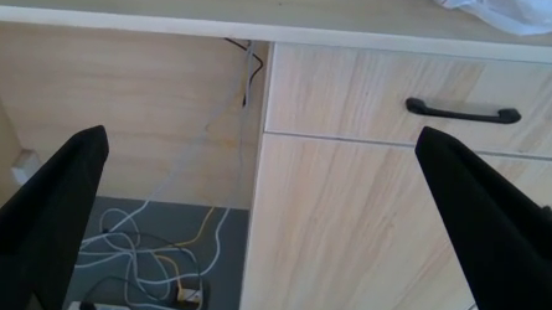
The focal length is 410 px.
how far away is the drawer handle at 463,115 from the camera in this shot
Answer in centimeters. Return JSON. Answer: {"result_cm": 47.4}
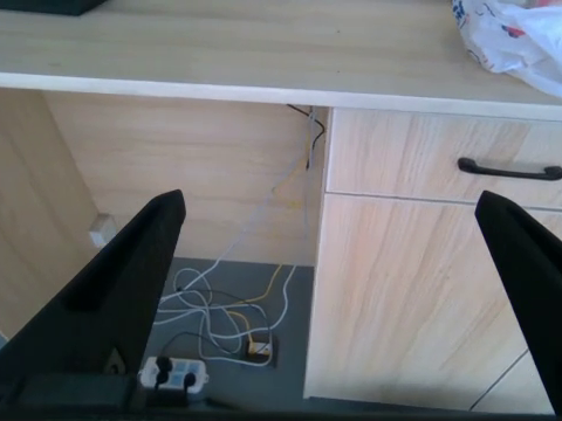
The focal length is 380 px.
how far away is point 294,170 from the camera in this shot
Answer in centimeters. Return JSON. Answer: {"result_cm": 108.9}
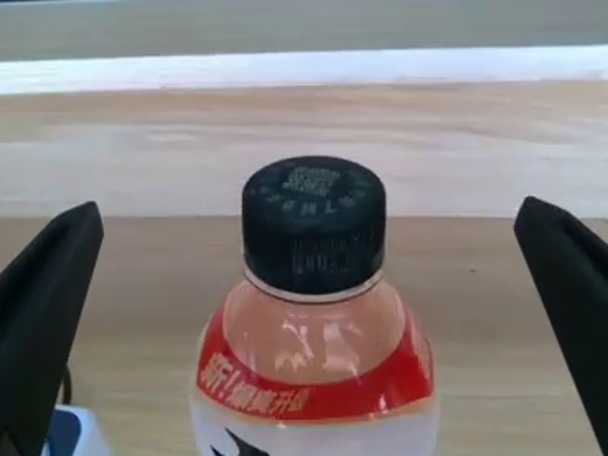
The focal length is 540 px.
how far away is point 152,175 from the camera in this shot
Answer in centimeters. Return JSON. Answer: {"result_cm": 41.9}
